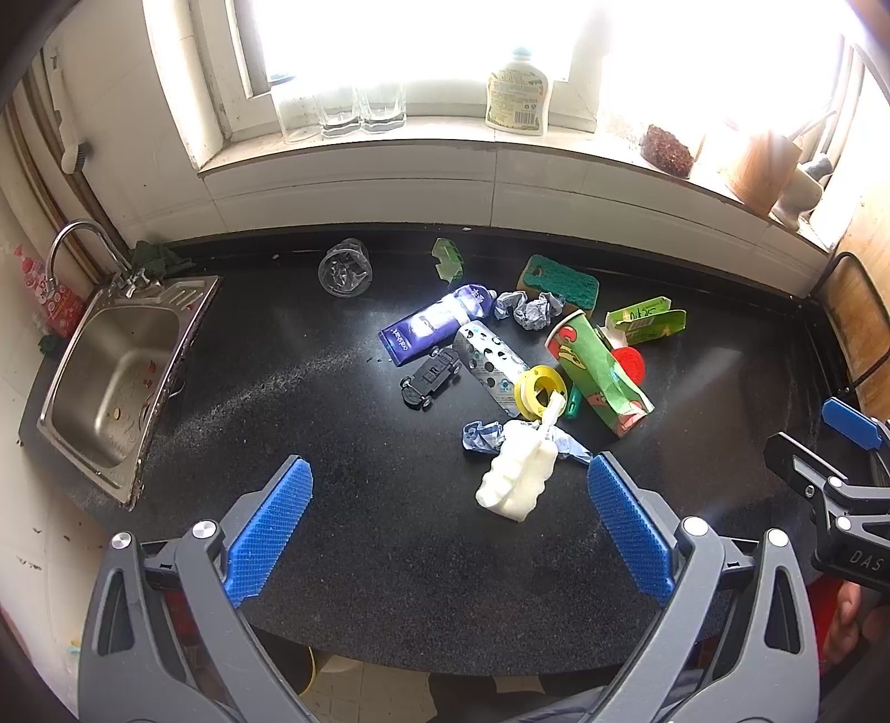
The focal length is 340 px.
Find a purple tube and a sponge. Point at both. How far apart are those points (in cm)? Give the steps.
Purple tube: at (412, 335), depth ≈ 39.3 cm
Sponge: at (542, 275), depth ≈ 41.5 cm
Gap in the image plane ≈ 18.0 cm
Depth gap = 41.5 − 39.3 = 2.2 cm
Distance = √(gap in the image plane² + depth gap²) = √(18.0² + 2.2²) = 18.1 cm
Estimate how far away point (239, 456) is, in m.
0.325
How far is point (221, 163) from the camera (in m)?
0.366
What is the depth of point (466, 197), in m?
0.411
